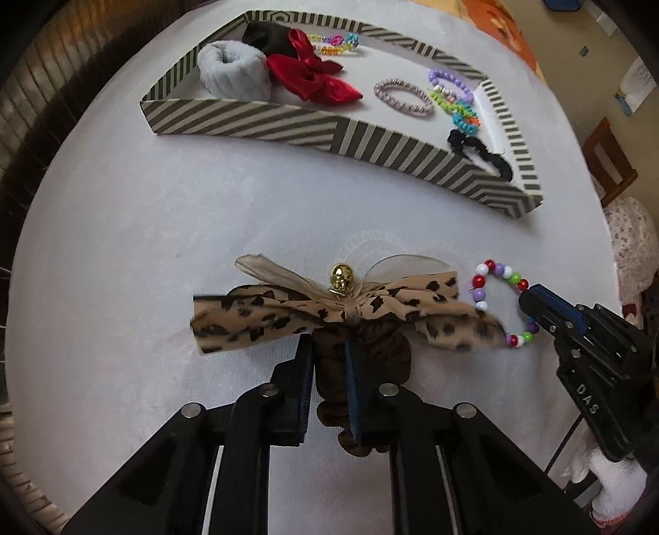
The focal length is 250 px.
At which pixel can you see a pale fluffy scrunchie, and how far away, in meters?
[234,70], 0.116 meters

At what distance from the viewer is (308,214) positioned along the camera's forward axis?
14.8 cm

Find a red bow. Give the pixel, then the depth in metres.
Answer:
(313, 73), 0.157 metres

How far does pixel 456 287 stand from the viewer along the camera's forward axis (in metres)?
0.12

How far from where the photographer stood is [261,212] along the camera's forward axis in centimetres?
14.3

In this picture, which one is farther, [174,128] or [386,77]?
[386,77]

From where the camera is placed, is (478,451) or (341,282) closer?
(478,451)

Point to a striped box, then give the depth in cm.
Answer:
[255, 118], 13.4 cm

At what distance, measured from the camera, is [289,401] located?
74mm

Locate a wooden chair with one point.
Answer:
[609, 159]

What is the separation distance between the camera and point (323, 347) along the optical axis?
110mm

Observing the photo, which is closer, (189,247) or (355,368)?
(355,368)

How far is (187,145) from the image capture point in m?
0.14

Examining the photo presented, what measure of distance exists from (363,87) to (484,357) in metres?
0.25

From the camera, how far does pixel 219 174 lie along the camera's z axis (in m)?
0.14

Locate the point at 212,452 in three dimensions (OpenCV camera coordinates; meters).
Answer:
(-0.037, 0.056, 0.059)

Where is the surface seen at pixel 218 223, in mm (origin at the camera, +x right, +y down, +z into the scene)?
(-66, -31, 137)

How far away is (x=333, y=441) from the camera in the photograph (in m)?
0.12

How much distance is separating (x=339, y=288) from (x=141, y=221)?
0.435 ft

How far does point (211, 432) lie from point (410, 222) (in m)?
0.16

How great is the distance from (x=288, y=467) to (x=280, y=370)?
0.07 m

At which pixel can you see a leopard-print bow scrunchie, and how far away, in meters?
[330,309], 0.111 meters
